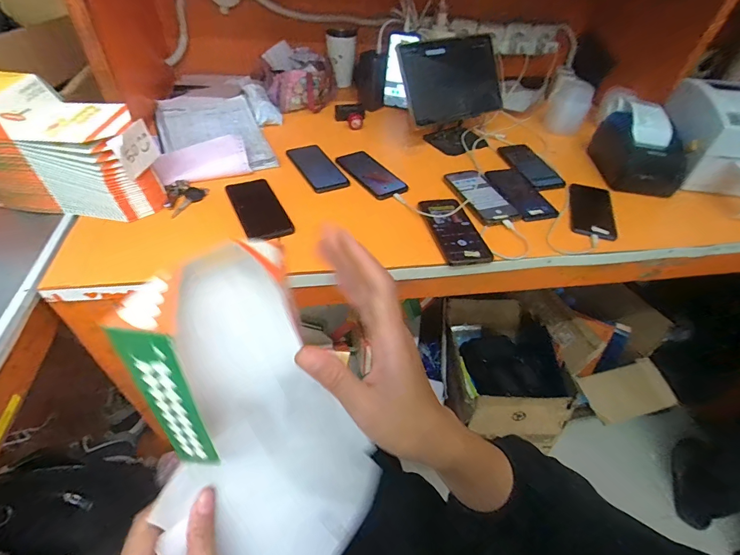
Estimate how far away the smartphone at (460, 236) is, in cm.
65.3
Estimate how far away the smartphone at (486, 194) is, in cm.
72.9
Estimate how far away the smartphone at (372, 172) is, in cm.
76.5
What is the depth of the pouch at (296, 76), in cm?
95.9
